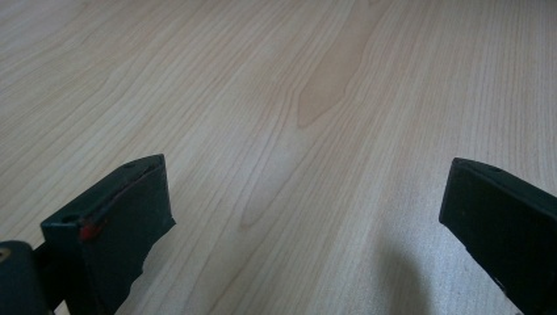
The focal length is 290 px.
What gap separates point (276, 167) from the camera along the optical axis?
0.442 ft

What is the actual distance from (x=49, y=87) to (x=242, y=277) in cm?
17.7

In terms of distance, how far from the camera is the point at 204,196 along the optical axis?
5.07 inches

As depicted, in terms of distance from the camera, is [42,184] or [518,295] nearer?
[518,295]

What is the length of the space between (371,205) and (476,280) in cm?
4.4

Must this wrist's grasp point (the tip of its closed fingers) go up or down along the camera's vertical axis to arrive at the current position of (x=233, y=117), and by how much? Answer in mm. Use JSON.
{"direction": "up", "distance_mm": 29}

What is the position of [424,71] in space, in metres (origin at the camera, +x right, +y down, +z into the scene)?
(0.085, -0.050, 0.165)

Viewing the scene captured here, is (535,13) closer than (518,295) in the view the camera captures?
No

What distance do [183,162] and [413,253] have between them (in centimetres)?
10.9

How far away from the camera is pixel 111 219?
6.3cm

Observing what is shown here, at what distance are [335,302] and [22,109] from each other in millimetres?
204

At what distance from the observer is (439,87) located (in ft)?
0.518

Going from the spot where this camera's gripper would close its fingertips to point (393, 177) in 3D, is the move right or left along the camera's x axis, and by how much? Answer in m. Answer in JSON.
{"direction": "right", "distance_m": 0.042}

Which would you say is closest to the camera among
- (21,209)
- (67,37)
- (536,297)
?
(536,297)

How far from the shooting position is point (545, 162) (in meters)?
0.127

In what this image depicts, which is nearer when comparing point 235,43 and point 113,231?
point 113,231

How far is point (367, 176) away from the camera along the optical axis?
5.07 inches

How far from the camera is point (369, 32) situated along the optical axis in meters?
0.191

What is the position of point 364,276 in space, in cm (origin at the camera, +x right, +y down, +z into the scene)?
(3.2, 4.4, 10.5)

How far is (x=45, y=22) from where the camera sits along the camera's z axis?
22.8cm

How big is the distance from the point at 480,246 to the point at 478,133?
0.084m

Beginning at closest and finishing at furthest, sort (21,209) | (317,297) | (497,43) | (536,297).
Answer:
(536,297)
(317,297)
(21,209)
(497,43)

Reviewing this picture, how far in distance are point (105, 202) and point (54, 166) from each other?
0.112 metres

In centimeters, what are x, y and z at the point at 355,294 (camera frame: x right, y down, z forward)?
(2.8, 4.9, 10.2)

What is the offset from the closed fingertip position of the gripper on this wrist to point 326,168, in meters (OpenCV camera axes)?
(0.013, -0.002, 0.019)

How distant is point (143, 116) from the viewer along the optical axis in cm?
16.0

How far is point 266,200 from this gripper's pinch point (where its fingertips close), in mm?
22
